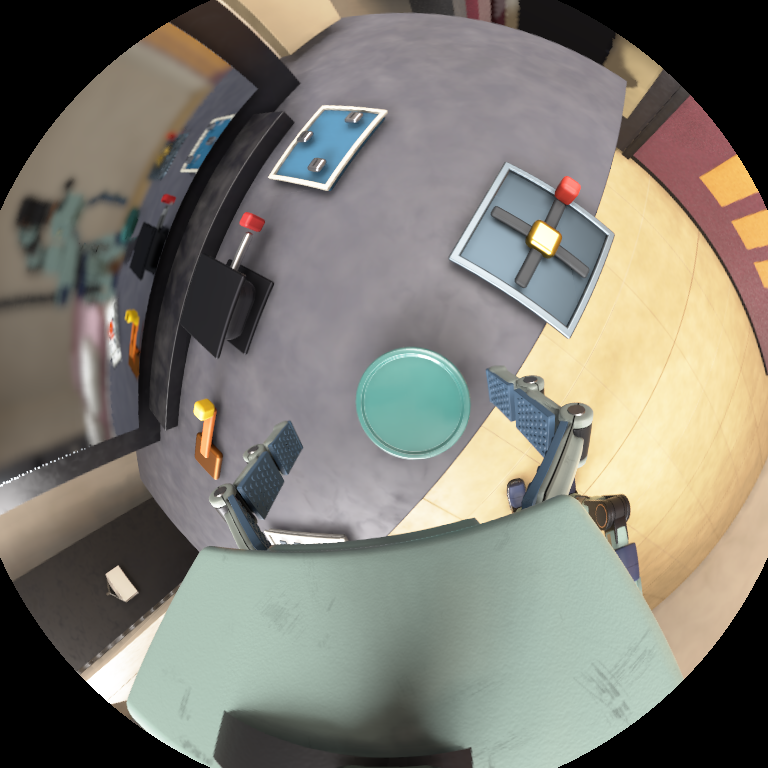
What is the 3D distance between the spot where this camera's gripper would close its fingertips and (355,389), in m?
0.080

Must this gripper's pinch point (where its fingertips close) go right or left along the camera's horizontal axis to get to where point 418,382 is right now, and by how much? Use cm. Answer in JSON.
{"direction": "right", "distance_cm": 2.3}

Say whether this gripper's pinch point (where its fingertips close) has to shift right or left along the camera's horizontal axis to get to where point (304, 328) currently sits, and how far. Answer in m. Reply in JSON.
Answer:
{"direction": "left", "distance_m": 0.084}

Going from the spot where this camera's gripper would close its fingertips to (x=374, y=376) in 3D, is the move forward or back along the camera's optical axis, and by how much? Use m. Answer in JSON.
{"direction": "forward", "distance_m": 0.031}

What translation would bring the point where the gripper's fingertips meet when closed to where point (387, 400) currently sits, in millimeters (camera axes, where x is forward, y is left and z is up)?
(32, 1, 6)

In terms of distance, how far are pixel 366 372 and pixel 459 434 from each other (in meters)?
0.088

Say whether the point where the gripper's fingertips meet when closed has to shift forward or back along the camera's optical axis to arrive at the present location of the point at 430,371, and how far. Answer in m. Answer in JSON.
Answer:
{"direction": "forward", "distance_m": 0.019}

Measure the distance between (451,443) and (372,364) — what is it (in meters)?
0.088

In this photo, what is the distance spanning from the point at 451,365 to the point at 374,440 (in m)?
0.088

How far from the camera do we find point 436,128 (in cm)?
16.6

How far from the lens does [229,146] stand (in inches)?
7.65

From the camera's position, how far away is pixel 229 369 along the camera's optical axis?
28.3 cm

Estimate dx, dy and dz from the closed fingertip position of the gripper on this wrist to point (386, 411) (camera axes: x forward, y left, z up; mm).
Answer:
(34, 1, -3)

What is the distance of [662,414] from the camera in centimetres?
71.2

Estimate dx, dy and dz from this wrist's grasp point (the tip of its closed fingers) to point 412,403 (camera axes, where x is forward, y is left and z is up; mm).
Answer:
(28, -19, 3)

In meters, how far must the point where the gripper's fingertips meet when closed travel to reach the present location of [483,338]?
0.106

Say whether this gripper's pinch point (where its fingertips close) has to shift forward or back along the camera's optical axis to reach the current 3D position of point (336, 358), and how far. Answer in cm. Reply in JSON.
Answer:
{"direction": "forward", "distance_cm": 7.2}

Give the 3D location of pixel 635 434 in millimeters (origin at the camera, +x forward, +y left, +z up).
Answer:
(779, -1216, -244)

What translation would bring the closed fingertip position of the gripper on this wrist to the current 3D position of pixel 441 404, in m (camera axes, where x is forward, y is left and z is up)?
(0.022, -0.041, 0.003)

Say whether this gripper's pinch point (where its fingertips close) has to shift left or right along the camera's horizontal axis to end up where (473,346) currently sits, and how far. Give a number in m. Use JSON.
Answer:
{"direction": "right", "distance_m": 0.073}
